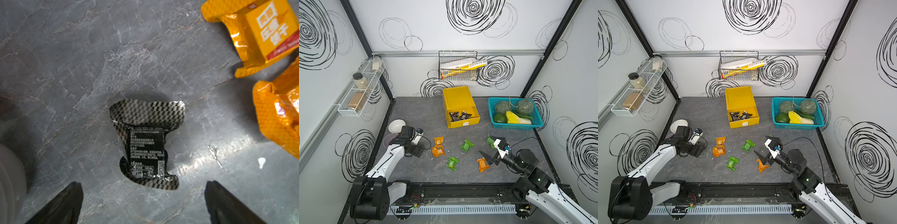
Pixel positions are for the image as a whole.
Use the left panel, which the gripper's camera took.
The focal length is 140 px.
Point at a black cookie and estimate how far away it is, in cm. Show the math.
Location: (147, 146)
Endpoints: (143, 185), (147, 102)
Size in pixels = √((147 − 143)² + (185 − 102)²) = 83 px
Physical size ≈ 7.6 cm
Depth = focal length × physical size / size in pixels = 140 × 7.6 / 83 = 12.8 cm
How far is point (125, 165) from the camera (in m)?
0.133
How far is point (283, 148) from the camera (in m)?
0.113
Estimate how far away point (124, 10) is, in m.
0.138
